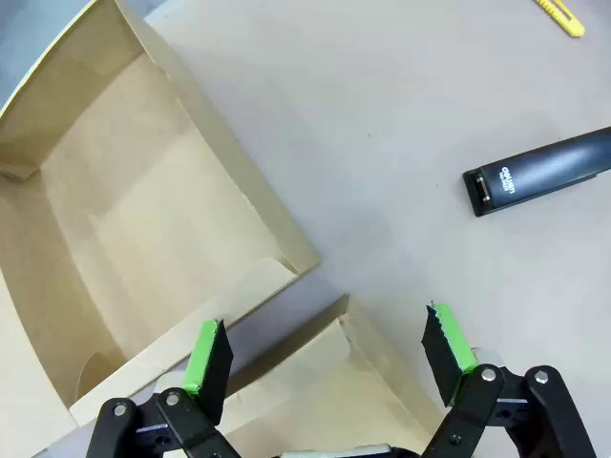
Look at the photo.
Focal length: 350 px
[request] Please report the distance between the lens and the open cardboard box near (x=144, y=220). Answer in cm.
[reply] 25.1 centimetres
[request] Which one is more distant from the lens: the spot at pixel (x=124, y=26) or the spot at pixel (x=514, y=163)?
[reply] The spot at pixel (x=124, y=26)
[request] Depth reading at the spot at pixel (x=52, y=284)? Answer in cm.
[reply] 21.8 centimetres
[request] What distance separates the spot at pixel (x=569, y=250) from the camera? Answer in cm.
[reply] 21.0 centimetres
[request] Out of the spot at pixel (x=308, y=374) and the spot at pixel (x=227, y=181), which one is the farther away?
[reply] The spot at pixel (x=227, y=181)
